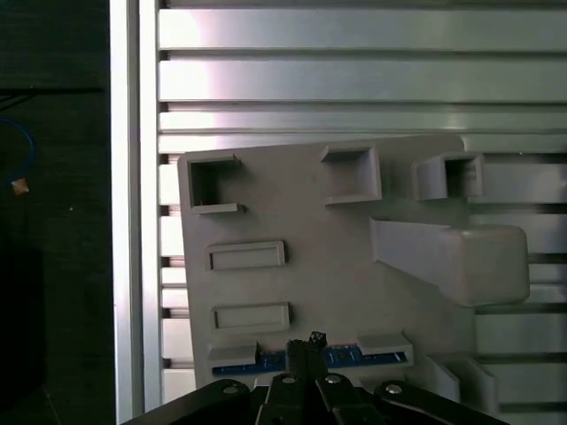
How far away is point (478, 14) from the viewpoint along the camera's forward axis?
0.879 feet

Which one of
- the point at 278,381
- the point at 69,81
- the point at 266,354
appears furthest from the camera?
the point at 69,81

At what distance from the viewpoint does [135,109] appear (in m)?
0.270

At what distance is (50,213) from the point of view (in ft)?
3.621

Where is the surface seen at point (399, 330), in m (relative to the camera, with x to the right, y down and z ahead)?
(0.089, 0.087, 0.267)

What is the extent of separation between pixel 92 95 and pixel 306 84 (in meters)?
1.074

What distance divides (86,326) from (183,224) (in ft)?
3.475

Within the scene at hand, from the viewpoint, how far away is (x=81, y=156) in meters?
1.100

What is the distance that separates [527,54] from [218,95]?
242 millimetres

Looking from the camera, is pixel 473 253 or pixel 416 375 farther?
pixel 416 375

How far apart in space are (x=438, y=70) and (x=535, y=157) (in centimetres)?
10.3

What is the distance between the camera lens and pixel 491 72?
0.270 metres

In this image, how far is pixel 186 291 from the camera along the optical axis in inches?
10.68

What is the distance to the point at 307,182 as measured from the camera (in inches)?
10.36

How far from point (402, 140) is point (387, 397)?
0.204 meters

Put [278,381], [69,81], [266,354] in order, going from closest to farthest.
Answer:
1. [278,381]
2. [266,354]
3. [69,81]

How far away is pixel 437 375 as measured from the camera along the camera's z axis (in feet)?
0.827

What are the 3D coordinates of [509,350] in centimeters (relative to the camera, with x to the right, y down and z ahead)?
(18.1, 10.6, 27.5)

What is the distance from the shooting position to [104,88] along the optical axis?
43.25 inches

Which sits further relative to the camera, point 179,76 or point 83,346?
point 83,346

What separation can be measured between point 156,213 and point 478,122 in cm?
26.0

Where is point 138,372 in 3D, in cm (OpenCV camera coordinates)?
(-11.3, 12.2, 27.3)
